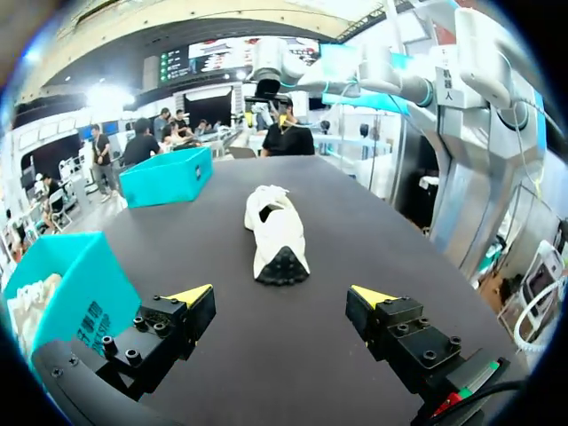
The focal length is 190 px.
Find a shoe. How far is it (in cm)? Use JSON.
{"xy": [285, 250], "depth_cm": 25.2}
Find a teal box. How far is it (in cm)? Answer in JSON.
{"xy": [174, 177], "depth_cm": 53.1}
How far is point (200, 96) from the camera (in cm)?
481.0
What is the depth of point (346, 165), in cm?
325.2
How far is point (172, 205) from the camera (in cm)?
55.9
